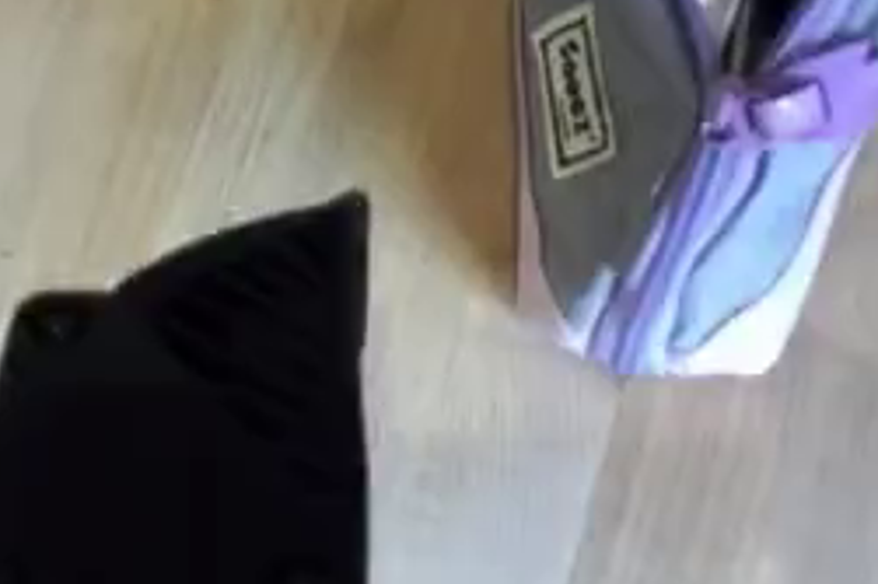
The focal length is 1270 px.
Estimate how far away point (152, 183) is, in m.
0.375
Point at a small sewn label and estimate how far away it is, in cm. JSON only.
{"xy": [582, 141], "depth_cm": 31.3}
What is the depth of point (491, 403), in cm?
34.8
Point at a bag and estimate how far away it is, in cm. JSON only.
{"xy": [683, 141], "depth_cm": 28.2}
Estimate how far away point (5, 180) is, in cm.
38.1
